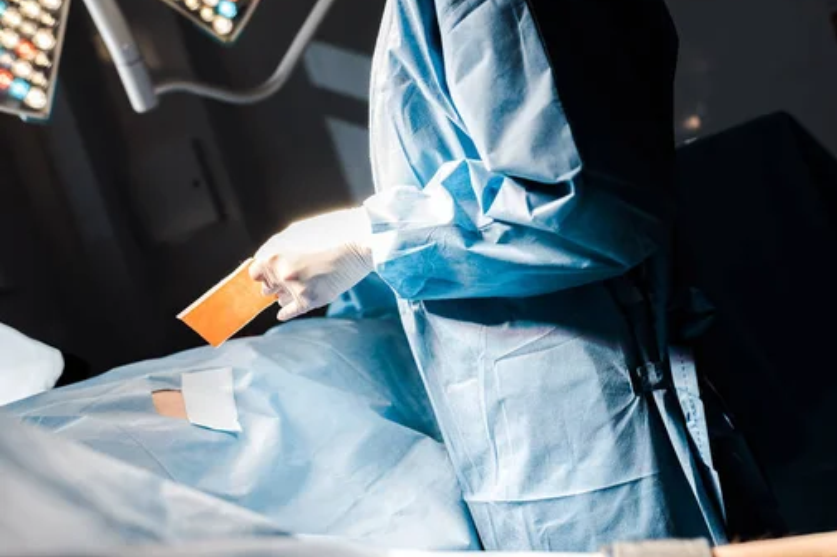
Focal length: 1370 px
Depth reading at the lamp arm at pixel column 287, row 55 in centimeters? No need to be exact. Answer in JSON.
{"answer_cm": 209}

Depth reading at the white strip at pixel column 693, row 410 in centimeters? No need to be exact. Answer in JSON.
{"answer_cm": 155}

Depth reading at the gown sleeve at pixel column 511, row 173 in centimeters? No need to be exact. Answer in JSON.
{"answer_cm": 145}

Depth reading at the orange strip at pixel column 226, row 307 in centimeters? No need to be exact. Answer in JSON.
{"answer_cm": 157}

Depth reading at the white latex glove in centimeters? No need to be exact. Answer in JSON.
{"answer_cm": 158}

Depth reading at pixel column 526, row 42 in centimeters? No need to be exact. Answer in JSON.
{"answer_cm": 145}

